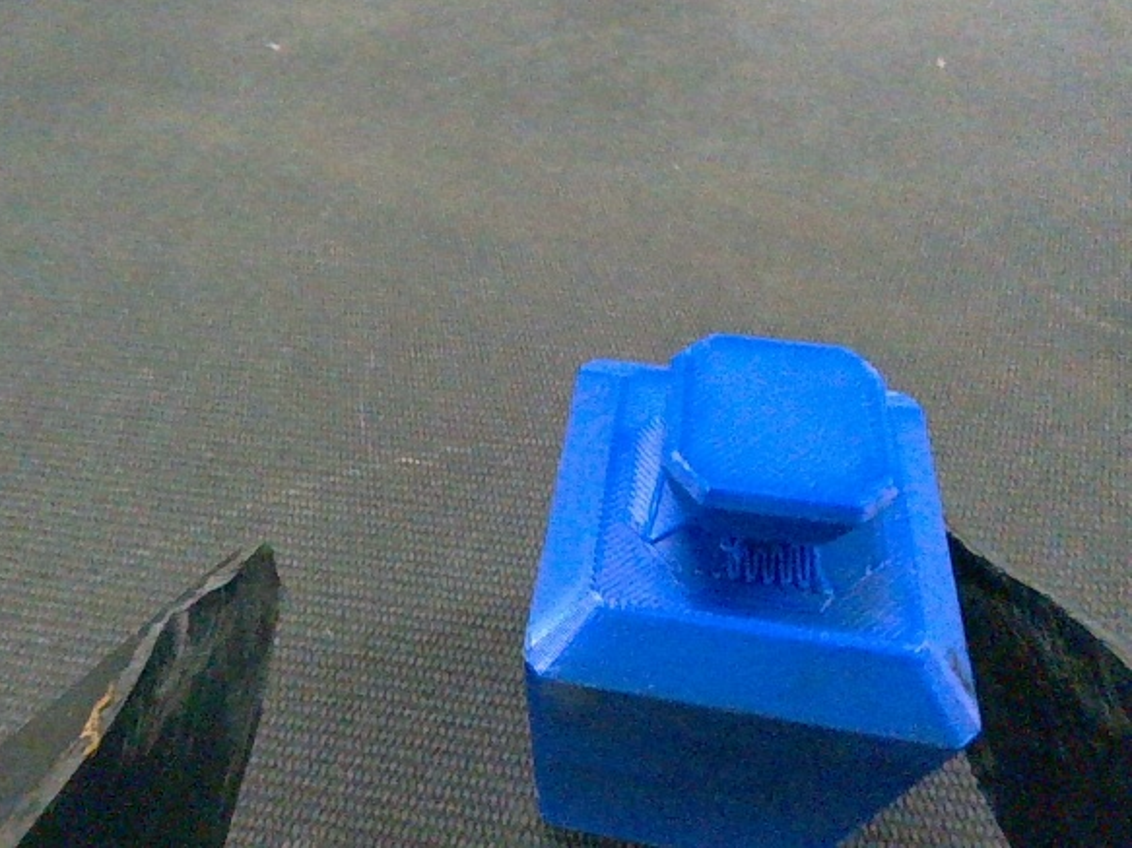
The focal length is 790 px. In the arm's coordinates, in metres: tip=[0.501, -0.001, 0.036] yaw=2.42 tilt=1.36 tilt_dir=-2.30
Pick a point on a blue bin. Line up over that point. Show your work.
Blue bin: at (746, 654)
Spot straight below the gripper: (596, 576)
Offset right in the picture ≈ 0.011 m
Offset up in the picture ≈ -0.022 m
Picture right, in the arm's axes = (cos(yaw), sin(yaw)) = (cos(2.42), sin(2.42)) = (-0.751, 0.661)
Picture up, in the arm's axes = (-sin(yaw), cos(yaw)) = (-0.661, -0.751)
Move = offset right * picture right + offset up * picture up = 0.011 * (-0.751, 0.661) + (-0.022) * (-0.661, -0.751) = (0.006, 0.024) m
Goal = tip + move = (0.501, -0.001) + (0.006, 0.024) = (0.507, 0.023) m
Length of the move = sqrt(0.006^2 + 0.024^2) = 0.025 m
Lined up before moving (within 0.02 m)? 0.025 >= 0.02, so no
